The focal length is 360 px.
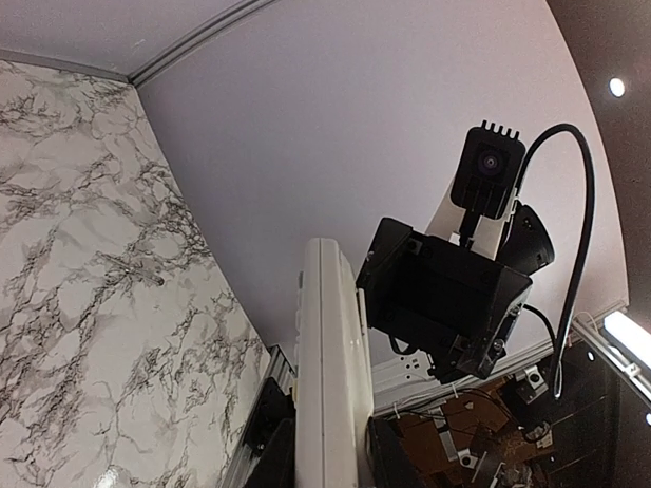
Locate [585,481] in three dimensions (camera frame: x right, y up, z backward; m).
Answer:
(3.103, -2.831, -2.810)

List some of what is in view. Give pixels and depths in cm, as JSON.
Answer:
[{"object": "close remote control", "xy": [330, 390], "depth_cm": 8.4}, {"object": "ceiling lamp", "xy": [617, 86], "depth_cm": 140.3}]

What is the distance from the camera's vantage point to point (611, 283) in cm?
71.7

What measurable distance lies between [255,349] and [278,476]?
0.72 meters

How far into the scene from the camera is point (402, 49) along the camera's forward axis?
2.136ft

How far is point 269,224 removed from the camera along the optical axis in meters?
0.76

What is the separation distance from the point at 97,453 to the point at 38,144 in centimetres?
40.1

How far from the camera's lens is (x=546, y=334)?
777 mm

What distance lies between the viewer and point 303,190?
0.74 meters

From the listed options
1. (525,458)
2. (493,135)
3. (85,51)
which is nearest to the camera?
(493,135)

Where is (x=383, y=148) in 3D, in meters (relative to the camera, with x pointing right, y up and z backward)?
(0.118, 0.195, -0.704)

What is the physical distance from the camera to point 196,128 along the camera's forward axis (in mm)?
726

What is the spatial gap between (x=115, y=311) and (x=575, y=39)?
2.47 m

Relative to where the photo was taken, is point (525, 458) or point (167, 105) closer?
point (167, 105)

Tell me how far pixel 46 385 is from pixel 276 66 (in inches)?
27.04

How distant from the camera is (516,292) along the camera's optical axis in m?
0.16

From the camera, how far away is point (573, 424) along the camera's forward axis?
2.65m

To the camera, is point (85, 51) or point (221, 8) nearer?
point (85, 51)
